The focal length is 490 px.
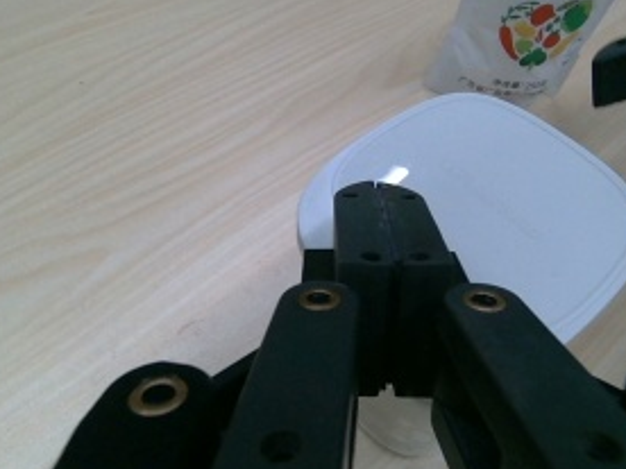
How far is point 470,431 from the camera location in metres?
0.071

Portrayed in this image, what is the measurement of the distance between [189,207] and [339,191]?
0.171 m

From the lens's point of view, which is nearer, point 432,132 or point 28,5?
point 432,132

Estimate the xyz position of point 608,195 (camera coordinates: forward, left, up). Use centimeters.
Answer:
(11.6, -7.3, 0.9)

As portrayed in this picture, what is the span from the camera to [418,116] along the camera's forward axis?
135mm

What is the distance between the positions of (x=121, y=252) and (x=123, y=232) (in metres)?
0.012

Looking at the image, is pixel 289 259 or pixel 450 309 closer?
pixel 450 309

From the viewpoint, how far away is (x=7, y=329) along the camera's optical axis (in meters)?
0.221

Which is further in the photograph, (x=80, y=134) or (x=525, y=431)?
(x=80, y=134)

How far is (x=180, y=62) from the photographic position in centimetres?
33.0

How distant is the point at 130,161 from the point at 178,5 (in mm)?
158

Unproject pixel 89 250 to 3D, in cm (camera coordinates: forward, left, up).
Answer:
(24.6, 10.8, -0.8)

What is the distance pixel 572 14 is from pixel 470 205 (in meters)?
0.210

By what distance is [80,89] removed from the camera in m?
0.311

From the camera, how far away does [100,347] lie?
218 millimetres

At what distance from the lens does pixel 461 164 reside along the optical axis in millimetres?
123

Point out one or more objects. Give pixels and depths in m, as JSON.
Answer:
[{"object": "white bag", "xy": [536, 23], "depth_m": 0.258}, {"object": "white rounded-square lid", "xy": [518, 216], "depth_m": 0.110}]

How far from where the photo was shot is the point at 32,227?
0.252 metres
